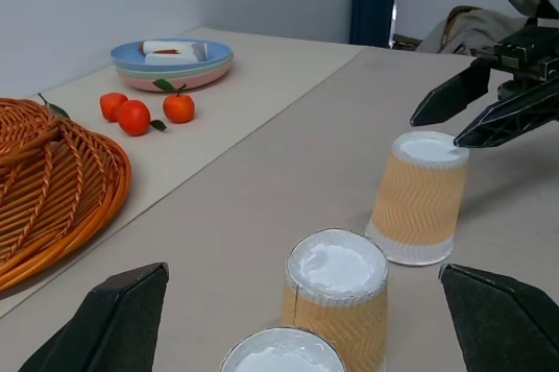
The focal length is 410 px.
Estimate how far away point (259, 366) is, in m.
0.17
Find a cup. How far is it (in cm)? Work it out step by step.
Location: (416, 211)
Edges: (405, 264), (429, 131)
Size in the image = sqrt((429 - 405)**2 + (264 - 131)**2) = 135 px
Real size ~ 9.9 cm
Depth = focal length * real size / size in the image = 410 * 9.9 / 135 = 30.1 cm
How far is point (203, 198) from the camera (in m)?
0.40
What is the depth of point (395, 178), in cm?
29.3
